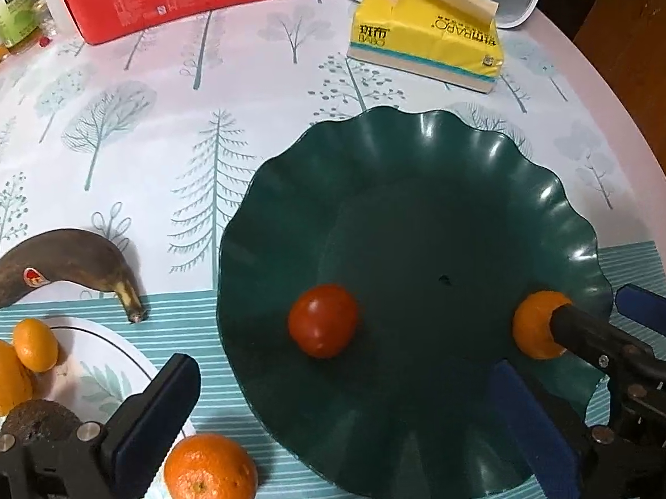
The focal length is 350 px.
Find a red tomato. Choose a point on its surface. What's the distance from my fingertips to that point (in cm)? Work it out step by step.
Where the fingertips would meet: pixel (342, 350), depth ≈ 13.1 cm
Red tomato: pixel (323, 320), depth ≈ 15.8 cm
Ahead = object depth - fingertip depth = 15.8 - 13.1 = 2.7 cm
Right of the fingertips ≈ -0.8 cm
Down from the fingertips ≈ -0.7 cm
Distance = sqrt(ahead^2 + right^2 + down^2) = sqrt(2.7^2 + (-0.8)^2 + (-0.7)^2) = 2.9 cm
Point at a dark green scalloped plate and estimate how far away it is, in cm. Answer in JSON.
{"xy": [402, 170], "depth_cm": 22.3}
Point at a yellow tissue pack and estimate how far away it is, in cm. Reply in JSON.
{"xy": [427, 36], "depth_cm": 24.0}
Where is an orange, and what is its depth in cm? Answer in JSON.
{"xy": [536, 332], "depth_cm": 16.0}
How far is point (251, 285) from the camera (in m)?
0.173
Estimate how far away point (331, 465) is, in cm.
13.8
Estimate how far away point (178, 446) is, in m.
0.133
